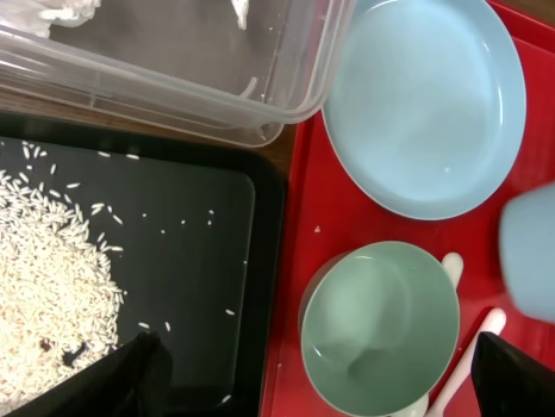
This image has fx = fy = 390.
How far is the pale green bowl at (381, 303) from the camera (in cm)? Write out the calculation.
Physical size ≈ 11.4 cm
Edges: (300, 330), (457, 330)
Size in the image = 457 - 300 = 157 px
Depth = focal length × physical size / size in the image = 390 × 11.4 / 157 = 28.3 cm
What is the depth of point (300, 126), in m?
0.27
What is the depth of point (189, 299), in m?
0.26
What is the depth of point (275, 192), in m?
0.24
